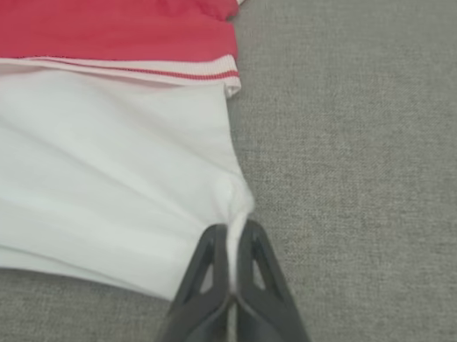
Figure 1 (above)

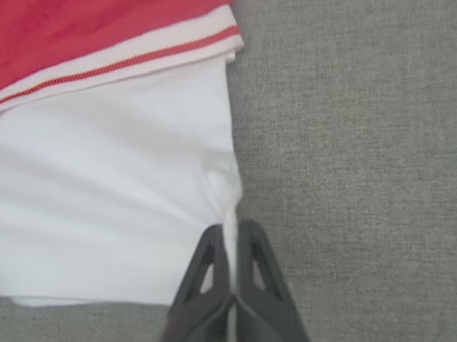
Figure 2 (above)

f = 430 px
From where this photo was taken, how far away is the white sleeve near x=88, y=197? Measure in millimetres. Maybe 148 mm.
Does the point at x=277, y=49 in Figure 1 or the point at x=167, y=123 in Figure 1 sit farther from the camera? I think the point at x=277, y=49 in Figure 1.
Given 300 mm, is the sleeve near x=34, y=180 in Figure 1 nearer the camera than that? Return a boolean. True
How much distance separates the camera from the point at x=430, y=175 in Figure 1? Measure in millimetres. Maybe 168 mm.
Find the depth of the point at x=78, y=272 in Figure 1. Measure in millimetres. About 132 mm.
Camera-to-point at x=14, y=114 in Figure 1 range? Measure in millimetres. The depth is 152 mm.
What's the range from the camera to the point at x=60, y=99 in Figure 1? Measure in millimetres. Approximately 154 mm.
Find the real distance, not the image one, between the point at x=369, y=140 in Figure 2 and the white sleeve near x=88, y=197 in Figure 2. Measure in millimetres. I get 99 mm.
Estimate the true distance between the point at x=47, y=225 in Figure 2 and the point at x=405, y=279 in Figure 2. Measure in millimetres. I'd say 123 mm.
